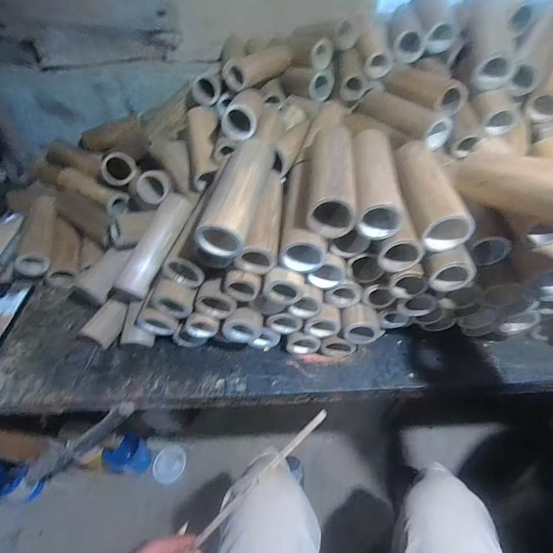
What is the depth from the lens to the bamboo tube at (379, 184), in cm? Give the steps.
Edges: (374, 128), (379, 240)
Real size across the view ~ 14.9 cm
Size in pixels = sqrt((379 - 374)**2 + (240 - 128)**2) = 112 px
Focal length ~ 320 px
Distance = focal length * real size / size in pixels = 320 * 14.9 / 112 = 42.6 cm
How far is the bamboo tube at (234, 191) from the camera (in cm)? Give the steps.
Edges: (255, 138), (213, 256)
Real size across the view ~ 16.0 cm
Size in pixels = sqrt((255 - 213)**2 + (256 - 138)**2) = 125 px
Distance = focal length * real size / size in pixels = 320 * 16.0 / 125 = 41.0 cm
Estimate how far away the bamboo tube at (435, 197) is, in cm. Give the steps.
Edges: (403, 144), (455, 248)
Real size across the view ~ 15.1 cm
Size in pixels = sqrt((455 - 403)**2 + (248 - 144)**2) = 116 px
Distance = focal length * real size / size in pixels = 320 * 15.1 / 116 = 41.7 cm
